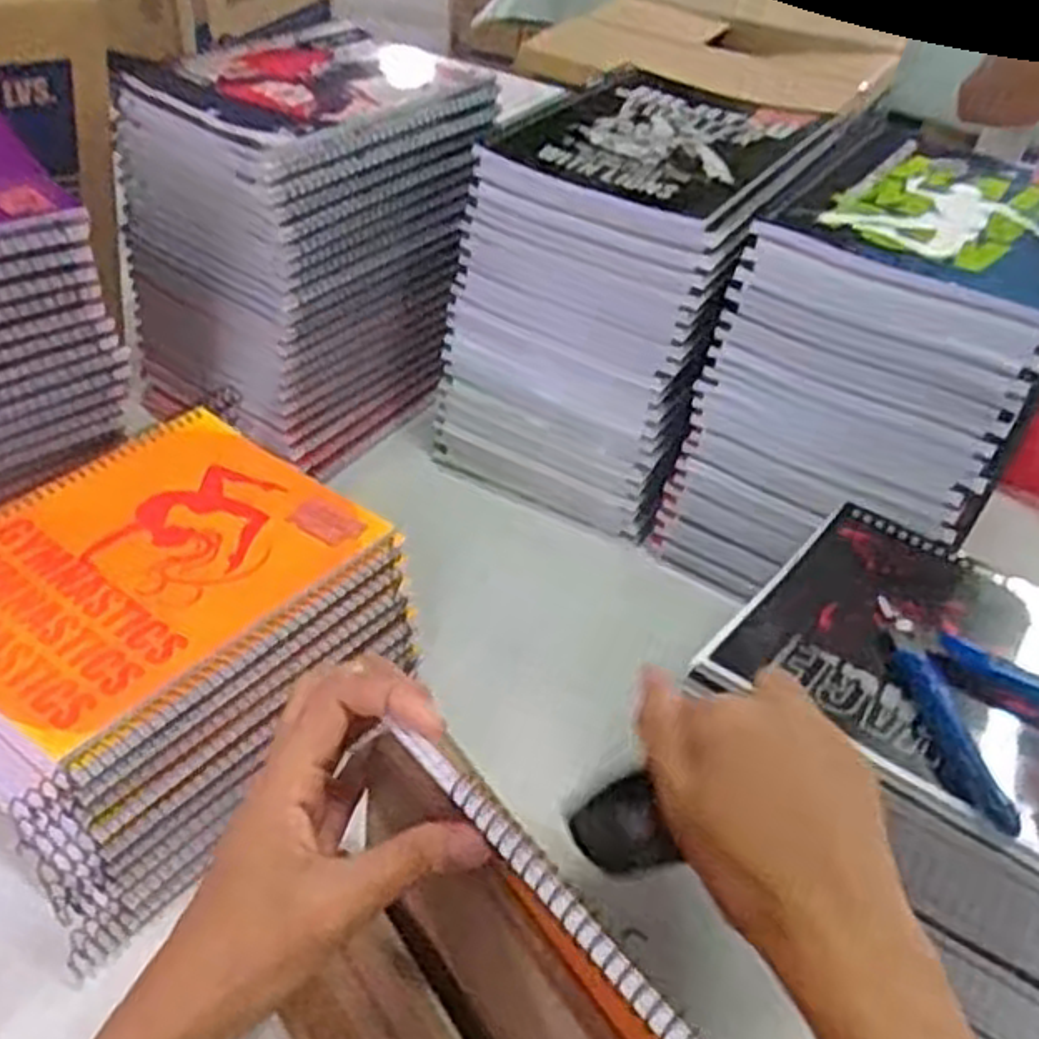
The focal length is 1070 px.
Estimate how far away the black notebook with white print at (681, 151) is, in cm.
65.9
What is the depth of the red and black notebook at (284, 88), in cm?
68.8
